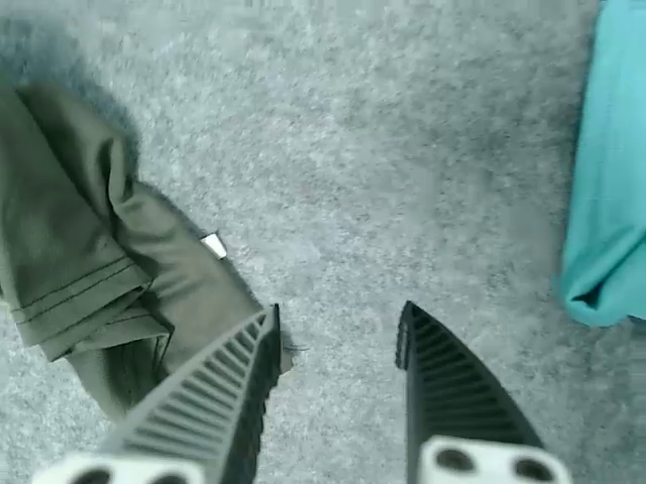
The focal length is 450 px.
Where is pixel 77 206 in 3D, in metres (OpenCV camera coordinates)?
(-0.121, -0.018, 0.227)

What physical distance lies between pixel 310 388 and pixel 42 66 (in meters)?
0.227

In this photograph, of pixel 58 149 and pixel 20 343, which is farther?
pixel 20 343

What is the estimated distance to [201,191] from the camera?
0.247m

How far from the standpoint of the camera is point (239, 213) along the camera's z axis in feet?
0.810

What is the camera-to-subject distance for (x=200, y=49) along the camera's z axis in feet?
0.773

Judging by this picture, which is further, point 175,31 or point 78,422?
point 78,422

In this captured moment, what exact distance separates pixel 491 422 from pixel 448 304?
16.4cm

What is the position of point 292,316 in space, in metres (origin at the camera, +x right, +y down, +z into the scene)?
(-0.016, 0.041, 0.253)

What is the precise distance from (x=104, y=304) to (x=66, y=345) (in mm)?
25

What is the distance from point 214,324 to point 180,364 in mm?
32

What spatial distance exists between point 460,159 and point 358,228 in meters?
0.062

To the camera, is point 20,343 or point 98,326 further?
point 20,343

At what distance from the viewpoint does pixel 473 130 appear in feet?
0.755

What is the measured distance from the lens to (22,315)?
0.203 m

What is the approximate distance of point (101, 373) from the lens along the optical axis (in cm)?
22.9

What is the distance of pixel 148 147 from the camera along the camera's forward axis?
0.245m

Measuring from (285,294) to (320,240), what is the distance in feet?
0.120

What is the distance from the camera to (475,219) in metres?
0.237

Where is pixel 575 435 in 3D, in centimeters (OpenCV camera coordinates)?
(14.0, 10.6, 25.1)

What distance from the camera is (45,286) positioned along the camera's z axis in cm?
21.1
